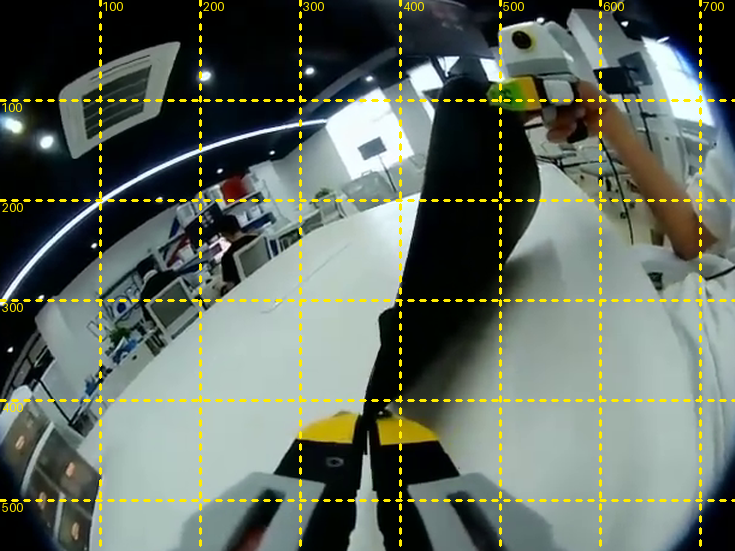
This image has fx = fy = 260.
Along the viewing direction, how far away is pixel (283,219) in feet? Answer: 18.2 feet.
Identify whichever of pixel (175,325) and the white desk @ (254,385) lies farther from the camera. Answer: Pixel (175,325).
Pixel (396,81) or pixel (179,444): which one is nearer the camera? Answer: Pixel (179,444).
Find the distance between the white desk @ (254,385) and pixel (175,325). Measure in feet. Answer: 7.1 feet.
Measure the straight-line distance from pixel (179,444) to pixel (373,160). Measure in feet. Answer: 19.0 feet.
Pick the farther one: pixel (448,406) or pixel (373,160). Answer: Pixel (373,160).
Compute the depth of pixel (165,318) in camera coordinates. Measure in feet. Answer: 5.5 feet.
